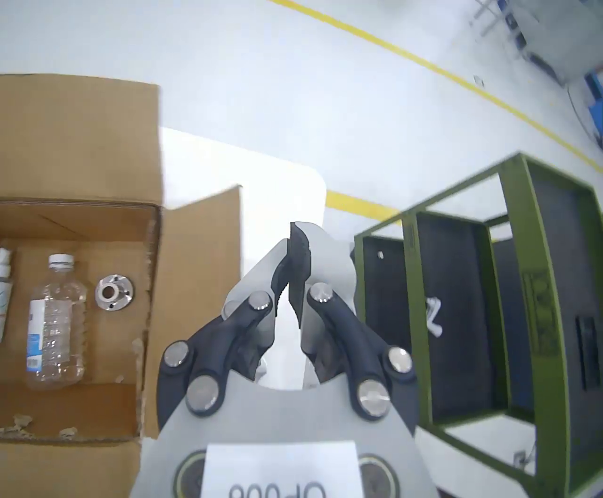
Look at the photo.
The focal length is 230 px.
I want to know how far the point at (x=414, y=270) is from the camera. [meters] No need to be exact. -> Around 0.71 m.
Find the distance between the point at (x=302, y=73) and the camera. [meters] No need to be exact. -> Maybe 1.39 m.
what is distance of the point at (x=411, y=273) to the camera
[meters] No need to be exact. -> Approximately 0.72 m.
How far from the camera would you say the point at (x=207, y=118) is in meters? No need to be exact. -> Its depth is about 1.15 m.
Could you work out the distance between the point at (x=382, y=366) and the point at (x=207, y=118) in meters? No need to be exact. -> About 1.36 m, straight-line.
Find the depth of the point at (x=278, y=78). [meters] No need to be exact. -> Depth: 1.33 m.
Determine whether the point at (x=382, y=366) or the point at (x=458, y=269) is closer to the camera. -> Going with the point at (x=382, y=366).
